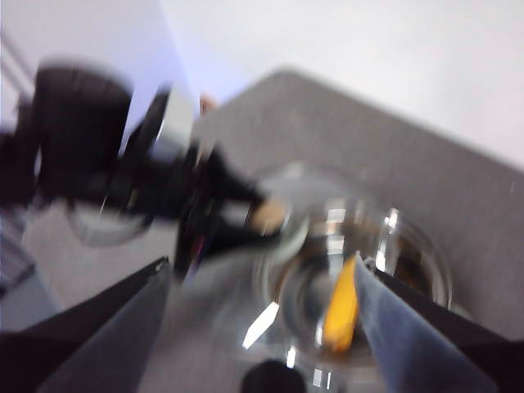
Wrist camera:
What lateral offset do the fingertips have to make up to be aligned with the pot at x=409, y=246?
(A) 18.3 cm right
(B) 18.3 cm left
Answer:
(A)
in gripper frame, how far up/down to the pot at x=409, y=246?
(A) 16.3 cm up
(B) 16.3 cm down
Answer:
(B)
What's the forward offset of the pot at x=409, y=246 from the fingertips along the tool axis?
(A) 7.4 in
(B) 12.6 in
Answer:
(B)
